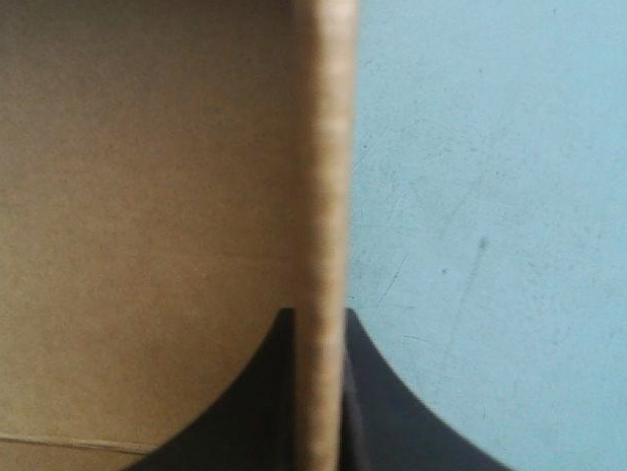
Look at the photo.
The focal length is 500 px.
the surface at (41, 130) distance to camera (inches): 6.2
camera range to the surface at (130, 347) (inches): 7.1
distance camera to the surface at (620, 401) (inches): 14.6
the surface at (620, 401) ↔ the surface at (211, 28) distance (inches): 15.1
